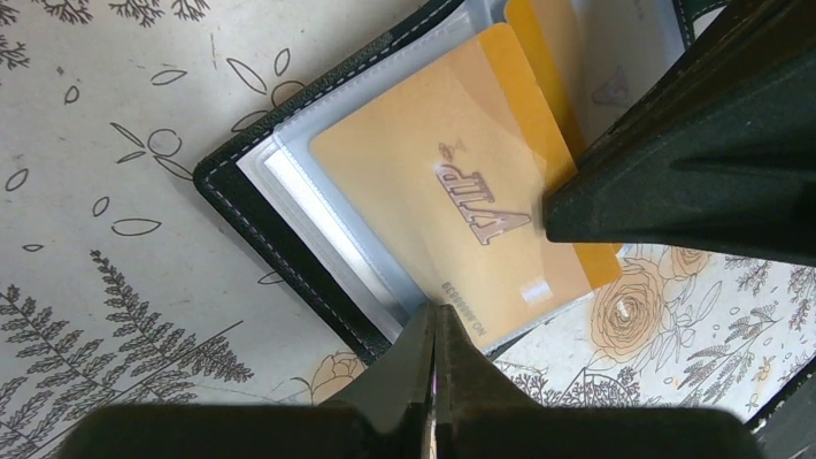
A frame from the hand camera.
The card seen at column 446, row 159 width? About 5.5 cm.
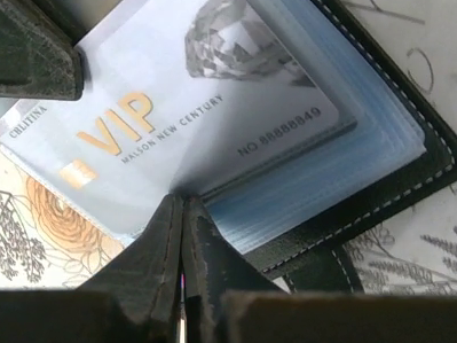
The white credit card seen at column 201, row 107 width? About 5.9 cm.
